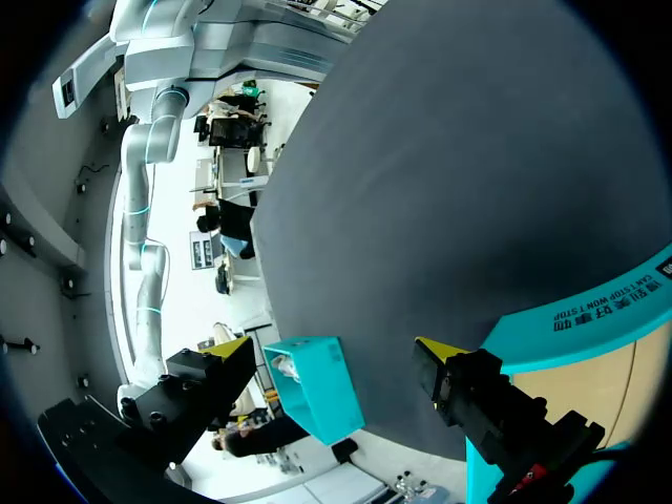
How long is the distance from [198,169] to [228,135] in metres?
1.094

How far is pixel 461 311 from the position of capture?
11.09 inches

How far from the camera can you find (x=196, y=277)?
9.203 feet

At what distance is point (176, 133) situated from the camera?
44.6cm

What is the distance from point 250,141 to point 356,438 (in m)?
4.502

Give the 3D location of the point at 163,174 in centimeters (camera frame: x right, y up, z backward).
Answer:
(-302.0, 146.1, -286.3)

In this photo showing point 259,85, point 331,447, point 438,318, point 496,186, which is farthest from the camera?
point 259,85

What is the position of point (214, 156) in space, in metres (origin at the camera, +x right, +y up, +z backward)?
(-2.182, 1.837, -3.340)

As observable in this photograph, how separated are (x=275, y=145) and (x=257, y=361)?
3170mm

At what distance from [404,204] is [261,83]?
494.7cm

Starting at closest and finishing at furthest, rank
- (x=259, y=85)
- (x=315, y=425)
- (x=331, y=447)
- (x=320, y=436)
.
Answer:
(x=320, y=436) → (x=315, y=425) → (x=331, y=447) → (x=259, y=85)

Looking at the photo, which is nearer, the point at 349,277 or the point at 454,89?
the point at 454,89

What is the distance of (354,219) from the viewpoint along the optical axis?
46.2cm

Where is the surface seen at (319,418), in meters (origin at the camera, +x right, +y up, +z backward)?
(-0.037, -0.417, -0.465)

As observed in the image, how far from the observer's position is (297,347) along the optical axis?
573mm

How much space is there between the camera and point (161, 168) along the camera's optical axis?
2.856m

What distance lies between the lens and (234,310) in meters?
2.961

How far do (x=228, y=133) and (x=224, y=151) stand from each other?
99.0 cm

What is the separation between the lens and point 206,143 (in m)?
3.430

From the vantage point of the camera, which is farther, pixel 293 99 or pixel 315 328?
pixel 293 99

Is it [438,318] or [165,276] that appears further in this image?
[165,276]

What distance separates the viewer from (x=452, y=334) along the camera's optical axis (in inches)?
11.69

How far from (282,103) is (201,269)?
267.7 centimetres
